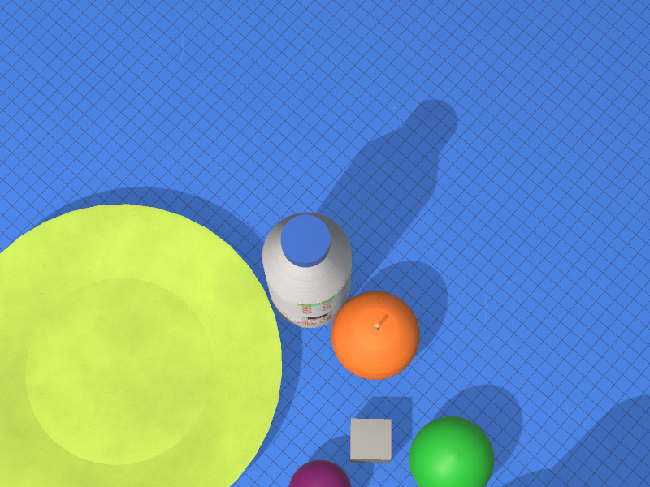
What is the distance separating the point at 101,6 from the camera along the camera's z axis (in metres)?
1.034

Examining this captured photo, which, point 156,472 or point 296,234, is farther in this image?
point 156,472

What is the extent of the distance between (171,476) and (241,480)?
1.89 inches

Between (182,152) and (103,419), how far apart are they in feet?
0.657

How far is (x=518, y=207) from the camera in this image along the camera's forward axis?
0.995 m

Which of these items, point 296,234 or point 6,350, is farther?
point 6,350

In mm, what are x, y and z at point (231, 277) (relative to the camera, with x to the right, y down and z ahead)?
(-65, 23, 965)

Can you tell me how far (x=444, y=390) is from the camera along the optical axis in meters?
0.965

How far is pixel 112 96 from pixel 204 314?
0.179 meters

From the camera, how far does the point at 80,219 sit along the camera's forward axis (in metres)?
0.972

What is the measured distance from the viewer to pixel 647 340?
3.189 ft

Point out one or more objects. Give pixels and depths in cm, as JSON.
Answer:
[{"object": "plate", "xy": [132, 354], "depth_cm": 96.9}, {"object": "bottle", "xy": [308, 269], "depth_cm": 85.2}]

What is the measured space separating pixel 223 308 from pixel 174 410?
78 mm

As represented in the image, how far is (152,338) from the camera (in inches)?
38.23

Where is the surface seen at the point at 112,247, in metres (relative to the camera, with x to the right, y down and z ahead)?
(-0.150, 0.003, 0.978)

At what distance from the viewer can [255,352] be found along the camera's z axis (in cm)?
95.5

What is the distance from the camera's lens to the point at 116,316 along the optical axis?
975 millimetres
